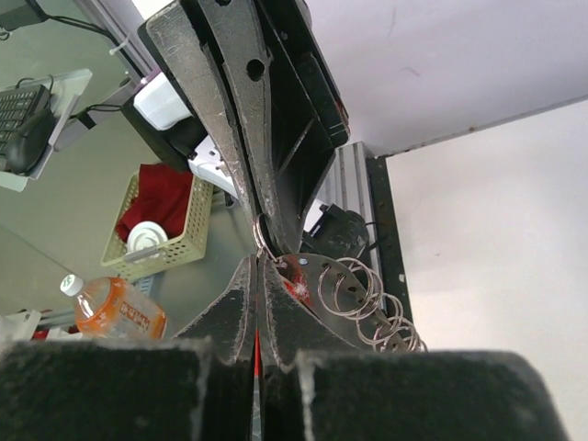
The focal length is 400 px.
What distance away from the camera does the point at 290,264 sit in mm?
154

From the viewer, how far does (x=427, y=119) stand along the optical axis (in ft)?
2.512

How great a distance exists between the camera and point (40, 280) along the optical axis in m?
1.579

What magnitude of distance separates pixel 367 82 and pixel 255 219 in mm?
614

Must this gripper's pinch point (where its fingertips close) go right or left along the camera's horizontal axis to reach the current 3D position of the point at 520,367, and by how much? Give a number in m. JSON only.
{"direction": "right", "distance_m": 0.033}

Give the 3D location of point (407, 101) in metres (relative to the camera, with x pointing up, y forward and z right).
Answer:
(0.216, 0.736, 0.204)

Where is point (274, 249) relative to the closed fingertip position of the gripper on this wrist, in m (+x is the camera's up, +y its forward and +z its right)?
(0.005, 0.011, 0.006)

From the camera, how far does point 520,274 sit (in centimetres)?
53.2

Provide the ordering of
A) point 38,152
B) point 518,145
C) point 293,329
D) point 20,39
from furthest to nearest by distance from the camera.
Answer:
point 20,39 → point 518,145 → point 38,152 → point 293,329

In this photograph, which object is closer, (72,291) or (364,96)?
(72,291)

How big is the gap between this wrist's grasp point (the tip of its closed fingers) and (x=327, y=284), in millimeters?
30

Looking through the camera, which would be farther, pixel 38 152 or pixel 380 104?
pixel 380 104

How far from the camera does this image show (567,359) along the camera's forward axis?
45.6 centimetres

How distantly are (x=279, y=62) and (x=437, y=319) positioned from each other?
1.486 ft

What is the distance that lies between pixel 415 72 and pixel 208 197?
1.572 feet

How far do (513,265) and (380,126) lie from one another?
1.182 ft

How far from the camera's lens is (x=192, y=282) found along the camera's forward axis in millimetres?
759

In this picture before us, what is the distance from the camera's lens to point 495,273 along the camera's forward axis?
545 millimetres

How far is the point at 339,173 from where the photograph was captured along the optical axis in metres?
0.780

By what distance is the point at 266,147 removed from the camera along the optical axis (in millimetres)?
164

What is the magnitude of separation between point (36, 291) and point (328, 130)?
6.136 ft

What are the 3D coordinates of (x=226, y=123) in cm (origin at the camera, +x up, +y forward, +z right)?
(4.2, 16.9, -2.9)

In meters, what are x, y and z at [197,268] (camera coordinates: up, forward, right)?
(-0.096, 0.779, -0.195)

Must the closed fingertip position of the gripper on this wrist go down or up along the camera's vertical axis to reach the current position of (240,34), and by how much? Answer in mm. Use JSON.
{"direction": "up", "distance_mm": 95}

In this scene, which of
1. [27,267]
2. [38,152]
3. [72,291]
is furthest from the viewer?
[27,267]

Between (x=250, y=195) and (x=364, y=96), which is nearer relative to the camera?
(x=250, y=195)

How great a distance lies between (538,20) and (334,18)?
0.306m
